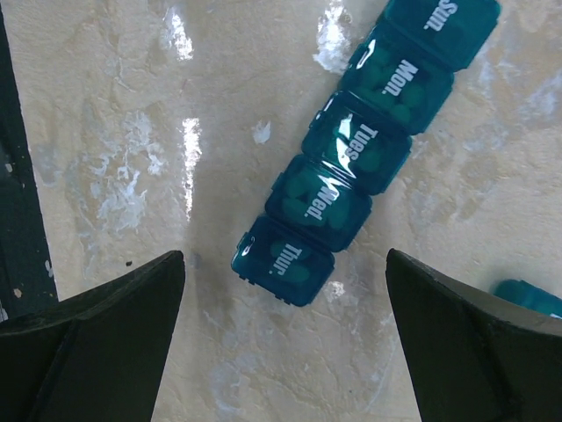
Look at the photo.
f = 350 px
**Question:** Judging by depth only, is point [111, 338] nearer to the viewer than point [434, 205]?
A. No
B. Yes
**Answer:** B

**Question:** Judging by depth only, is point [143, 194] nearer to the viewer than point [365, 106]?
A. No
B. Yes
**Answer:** A

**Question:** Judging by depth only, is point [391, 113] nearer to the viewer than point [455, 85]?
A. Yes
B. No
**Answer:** A

